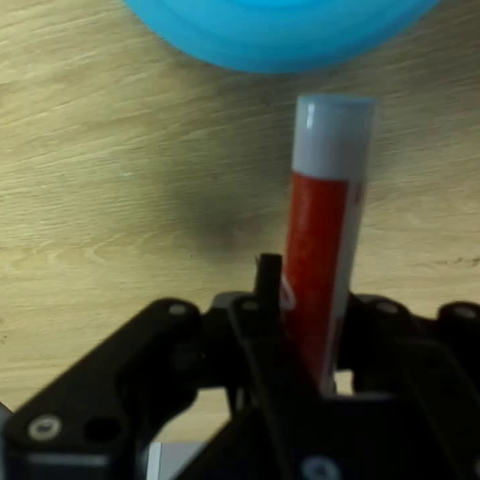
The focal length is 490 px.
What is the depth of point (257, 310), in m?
0.12
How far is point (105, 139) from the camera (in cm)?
24.3
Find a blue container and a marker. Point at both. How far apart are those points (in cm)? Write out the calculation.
Blue container: at (283, 39), depth: about 13.0 cm
Marker: at (321, 233), depth: about 12.0 cm
Difference across the image: about 5.2 cm
Depth difference = 13.0 - 12.0 = 1.0 cm
Straight-line distance = sqrt(difference across the image^2 + depth difference^2) = sqrt(5.2^2 + 1.0^2) = 5.3 cm
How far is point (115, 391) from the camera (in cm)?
9.5
